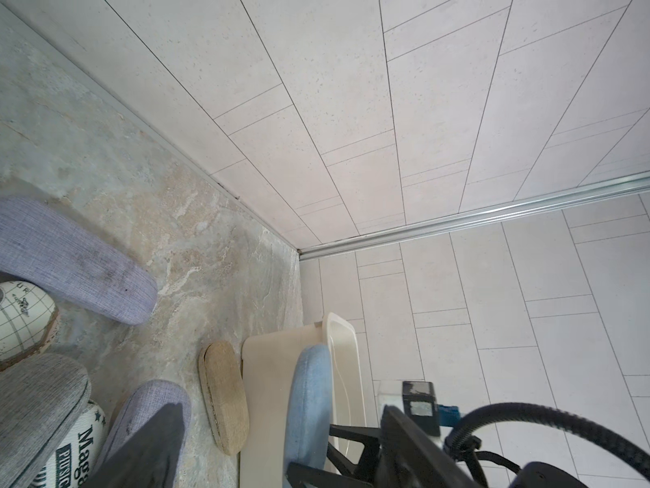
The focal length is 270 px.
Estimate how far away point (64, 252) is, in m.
0.23
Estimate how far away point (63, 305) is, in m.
0.26
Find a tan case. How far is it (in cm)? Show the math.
Pixel: (223, 401)
Edge pixels: (212, 342), (237, 452)
Apparent span = √((237 − 212)² + (452 − 342)²) = 113 px
True span ≈ 16.0 cm
Depth = focal length × true span ÷ apparent span = 270 × 16.0 ÷ 113 = 38.2 cm
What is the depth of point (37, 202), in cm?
22.7
